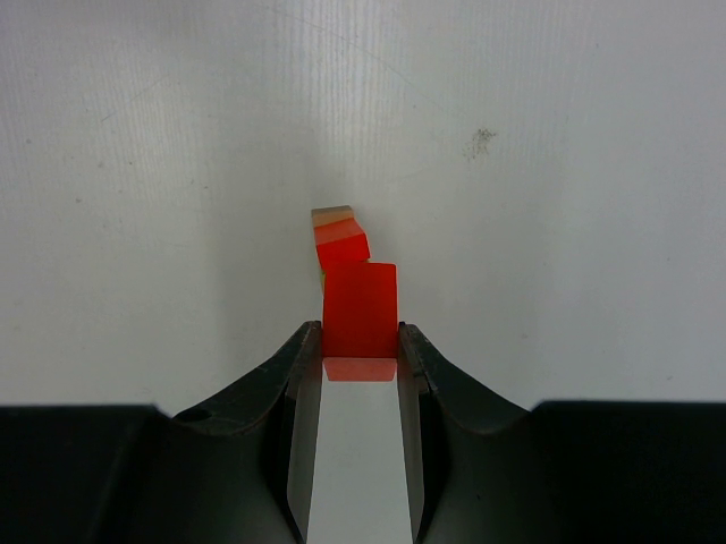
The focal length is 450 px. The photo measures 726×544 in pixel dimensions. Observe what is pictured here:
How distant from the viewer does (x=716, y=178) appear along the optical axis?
0.993 ft

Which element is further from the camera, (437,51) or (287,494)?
(437,51)

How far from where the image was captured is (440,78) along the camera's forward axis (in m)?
0.265

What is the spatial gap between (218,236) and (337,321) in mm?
156

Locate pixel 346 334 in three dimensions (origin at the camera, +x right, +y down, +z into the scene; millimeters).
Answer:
(-4, 21, 145)

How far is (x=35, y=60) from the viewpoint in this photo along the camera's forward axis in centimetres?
23.8

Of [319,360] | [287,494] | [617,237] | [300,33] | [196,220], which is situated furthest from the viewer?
[617,237]

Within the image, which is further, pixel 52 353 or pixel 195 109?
pixel 52 353

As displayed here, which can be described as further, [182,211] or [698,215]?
[698,215]

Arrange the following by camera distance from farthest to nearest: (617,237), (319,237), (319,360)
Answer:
(617,237) → (319,237) → (319,360)

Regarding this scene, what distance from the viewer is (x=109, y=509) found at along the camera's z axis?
32mm

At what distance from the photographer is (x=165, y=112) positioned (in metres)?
0.253

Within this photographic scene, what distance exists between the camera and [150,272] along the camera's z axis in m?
0.277

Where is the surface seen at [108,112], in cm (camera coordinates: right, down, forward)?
(-14.1, -8.9, 24.9)

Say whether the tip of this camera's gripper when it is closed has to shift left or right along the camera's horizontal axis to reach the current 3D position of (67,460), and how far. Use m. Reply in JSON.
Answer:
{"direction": "left", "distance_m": 0.021}

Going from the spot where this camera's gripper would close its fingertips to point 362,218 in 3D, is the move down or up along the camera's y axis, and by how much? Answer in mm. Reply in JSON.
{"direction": "up", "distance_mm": 54}

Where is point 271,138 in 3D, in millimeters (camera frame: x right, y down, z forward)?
(-51, -78, 263)

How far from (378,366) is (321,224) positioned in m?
0.121

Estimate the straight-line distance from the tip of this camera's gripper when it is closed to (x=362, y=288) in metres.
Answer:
0.015

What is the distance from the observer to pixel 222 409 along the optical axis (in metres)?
0.077

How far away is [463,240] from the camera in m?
0.294

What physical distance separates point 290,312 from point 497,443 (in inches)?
10.20

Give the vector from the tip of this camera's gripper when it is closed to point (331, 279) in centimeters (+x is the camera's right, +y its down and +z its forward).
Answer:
(-0.9, -1.8, 0.2)

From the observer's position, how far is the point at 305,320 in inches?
11.68

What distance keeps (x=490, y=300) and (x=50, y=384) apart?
0.979 ft

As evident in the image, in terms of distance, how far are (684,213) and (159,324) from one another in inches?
14.30

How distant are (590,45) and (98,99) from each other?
0.290 m
